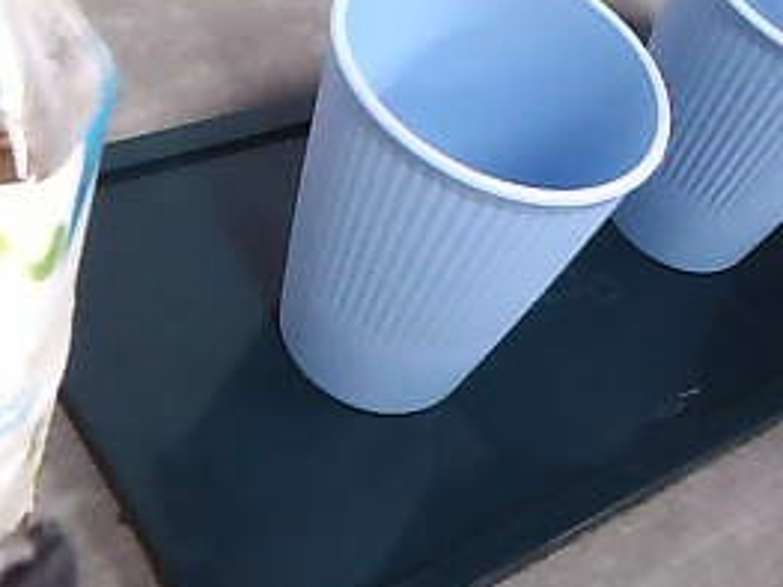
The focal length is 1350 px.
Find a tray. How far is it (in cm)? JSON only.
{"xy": [308, 525], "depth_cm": 34.4}
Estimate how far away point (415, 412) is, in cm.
37.7
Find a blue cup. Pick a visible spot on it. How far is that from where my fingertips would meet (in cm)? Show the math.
Where the fingertips would meet: pixel (529, 554), depth ≈ 12.3 cm
Blue cup: pixel (492, 108), depth ≈ 36.5 cm
Ahead = object depth - fingertip depth = 36.5 - 12.3 = 24.2 cm
Right of the fingertips ≈ -0.8 cm
Down from the fingertips ≈ -6.2 cm
Straight-line distance = √(ahead² + right² + down²) = √(24.2² + (-0.8)² + (-6.2)²) = 25.0 cm
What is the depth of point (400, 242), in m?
0.310
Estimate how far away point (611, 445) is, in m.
0.394
